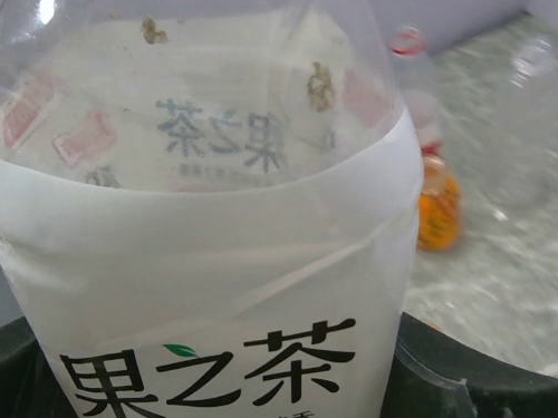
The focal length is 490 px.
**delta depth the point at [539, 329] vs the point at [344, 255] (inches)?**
17.2 inches

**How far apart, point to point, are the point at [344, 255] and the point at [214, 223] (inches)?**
0.7 inches

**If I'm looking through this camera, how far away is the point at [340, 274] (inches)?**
2.7 inches

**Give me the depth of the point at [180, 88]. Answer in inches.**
2.6 inches

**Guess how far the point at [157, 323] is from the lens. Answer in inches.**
2.7 inches

